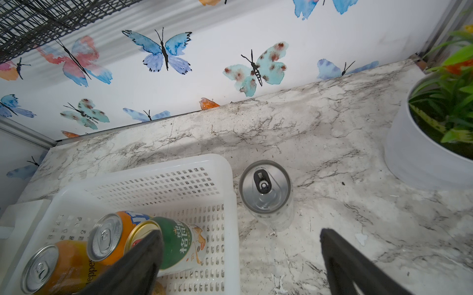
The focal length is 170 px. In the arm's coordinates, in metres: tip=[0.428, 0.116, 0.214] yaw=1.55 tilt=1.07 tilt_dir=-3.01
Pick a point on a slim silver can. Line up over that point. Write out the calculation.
Slim silver can: pixel (266, 188)
Where the gripper would land: (273, 256)
Gap right in the image ≈ 0.012 m (measured in the arm's xy plane; from this camera angle, the point appears left of the landing spot)
Gap up in the image ≈ 0.049 m
Image right, in the arm's axes = (cos(yaw), sin(yaw)) = (cos(1.55), sin(1.55)) = (0.021, 1.000)
Image up, in the arm's axes = (-sin(yaw), cos(yaw)) = (-1.000, 0.021)
Move = gap right · image right + gap up · image up = 0.012 · (0.021, 1.000) + 0.049 · (-1.000, 0.021) = (-0.049, 0.013) m
New position = tip + move = (0.428, 0.116) + (-0.049, 0.013) = (0.379, 0.129) m
Distance to move = √((-0.049)² + 0.013²) = 0.051 m
Lined up before moving (within 0.02 m)? 0.051 ≥ 0.02, so no
